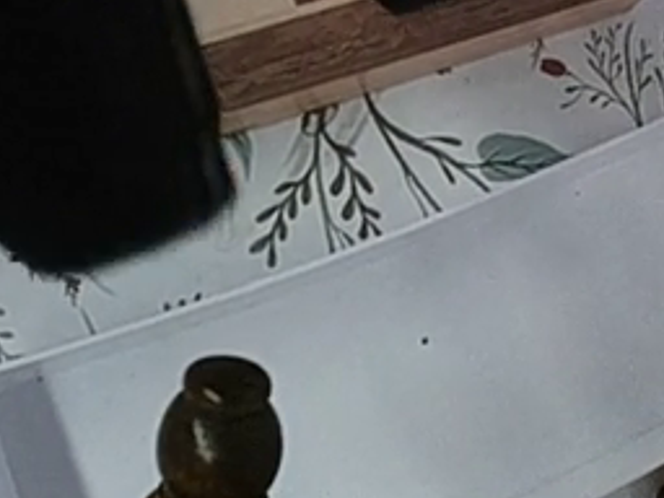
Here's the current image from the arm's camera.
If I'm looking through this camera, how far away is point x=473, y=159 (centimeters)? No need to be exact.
25 centimeters

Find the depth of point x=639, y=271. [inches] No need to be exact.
10 inches

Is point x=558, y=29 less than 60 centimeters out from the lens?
Yep

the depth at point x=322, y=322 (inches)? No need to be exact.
9 inches

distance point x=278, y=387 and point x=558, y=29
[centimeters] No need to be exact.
13 centimeters

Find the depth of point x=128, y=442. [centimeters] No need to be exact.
22 centimeters

